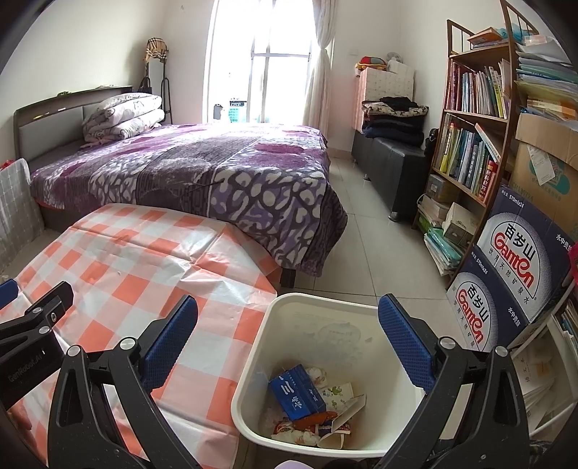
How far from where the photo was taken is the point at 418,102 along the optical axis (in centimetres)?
143.3

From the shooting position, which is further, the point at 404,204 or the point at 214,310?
the point at 404,204

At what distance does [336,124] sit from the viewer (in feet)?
7.154

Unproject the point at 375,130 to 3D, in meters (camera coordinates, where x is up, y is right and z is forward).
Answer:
(0.800, 0.658, 1.464)

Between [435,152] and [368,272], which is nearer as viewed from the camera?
[368,272]

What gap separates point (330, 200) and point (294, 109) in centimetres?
218.5

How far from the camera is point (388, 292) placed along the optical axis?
703 mm

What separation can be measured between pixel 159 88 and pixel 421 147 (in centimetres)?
292.5

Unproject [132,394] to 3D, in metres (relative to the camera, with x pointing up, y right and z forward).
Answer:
(-0.045, -0.045, 0.039)

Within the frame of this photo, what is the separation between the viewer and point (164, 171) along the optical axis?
53.8cm

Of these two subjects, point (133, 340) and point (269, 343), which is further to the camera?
point (269, 343)

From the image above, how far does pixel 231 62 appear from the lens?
2.009 m

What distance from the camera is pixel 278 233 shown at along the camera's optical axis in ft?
1.679

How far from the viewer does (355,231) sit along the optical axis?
104.0 centimetres

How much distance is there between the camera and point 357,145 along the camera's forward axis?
2004mm

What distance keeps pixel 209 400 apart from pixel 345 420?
0.268 meters

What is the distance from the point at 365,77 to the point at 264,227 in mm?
1850

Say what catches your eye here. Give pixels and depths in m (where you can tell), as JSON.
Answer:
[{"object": "blue carton", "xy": [294, 391], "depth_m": 0.344}, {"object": "bookshelf", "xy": [477, 137]}, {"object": "white trash bin", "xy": [282, 314], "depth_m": 0.324}]
